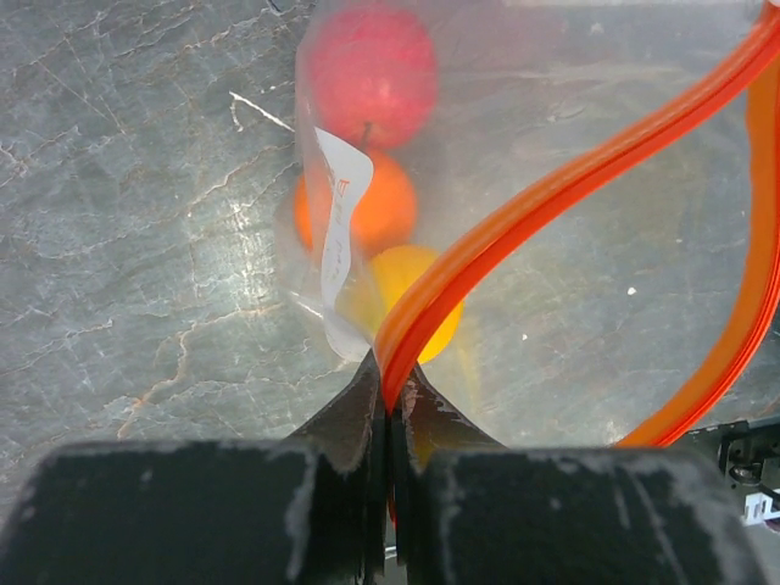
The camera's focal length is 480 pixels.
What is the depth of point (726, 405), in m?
0.44
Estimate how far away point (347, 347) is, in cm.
37.3
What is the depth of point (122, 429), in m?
0.37
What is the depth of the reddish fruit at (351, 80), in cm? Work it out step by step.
Actual span: about 8.7 cm
Edge pixels: (306, 88), (435, 67)
Span in pixels = sqrt((435 - 306)^2 + (88 - 67)^2) = 131 px
Distance = focal length * actual span / span in pixels = 480 * 8.7 / 131 = 31.9 cm
